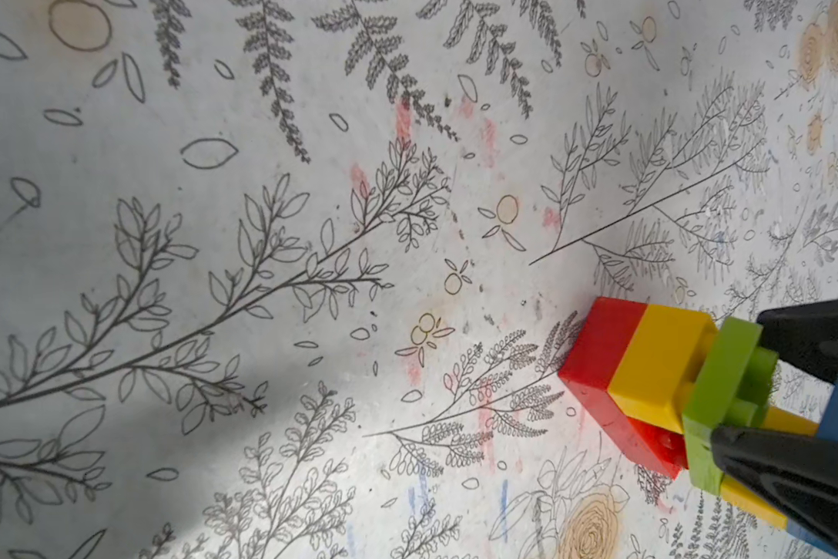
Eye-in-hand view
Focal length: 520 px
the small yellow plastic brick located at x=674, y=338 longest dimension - 0.034 m
